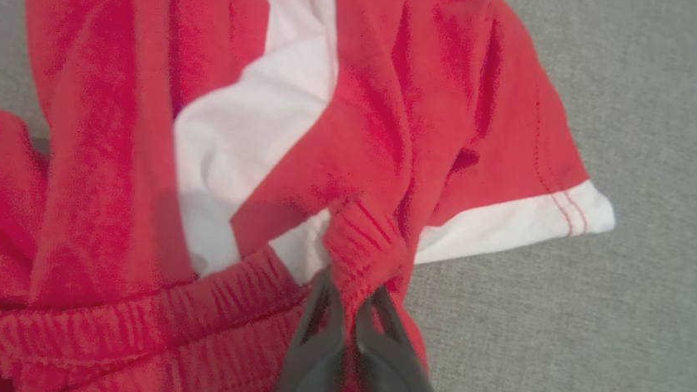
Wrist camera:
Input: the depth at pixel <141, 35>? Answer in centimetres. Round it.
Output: Around 12 centimetres.
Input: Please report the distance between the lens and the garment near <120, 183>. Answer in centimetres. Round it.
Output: 12 centimetres.
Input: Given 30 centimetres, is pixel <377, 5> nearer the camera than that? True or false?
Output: true
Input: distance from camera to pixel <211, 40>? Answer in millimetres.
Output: It's roughly 129 millimetres from the lens.
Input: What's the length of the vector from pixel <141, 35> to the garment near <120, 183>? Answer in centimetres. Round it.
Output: About 4 centimetres, straight-line.
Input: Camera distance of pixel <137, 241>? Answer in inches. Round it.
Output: 5 inches.
